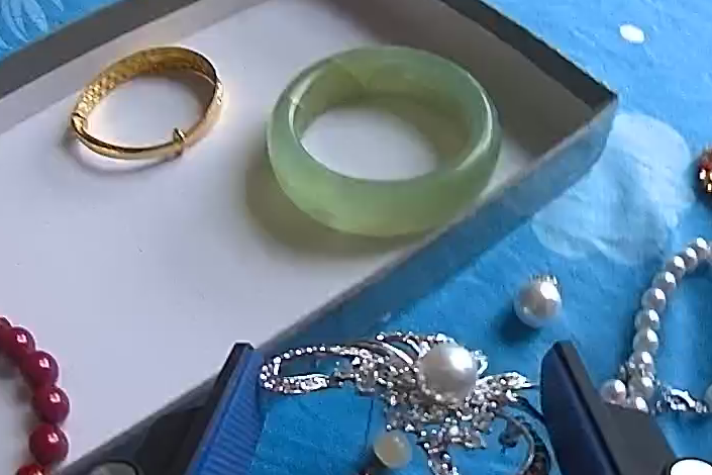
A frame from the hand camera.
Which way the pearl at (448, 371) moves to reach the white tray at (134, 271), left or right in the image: left.
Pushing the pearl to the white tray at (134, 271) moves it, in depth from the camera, farther
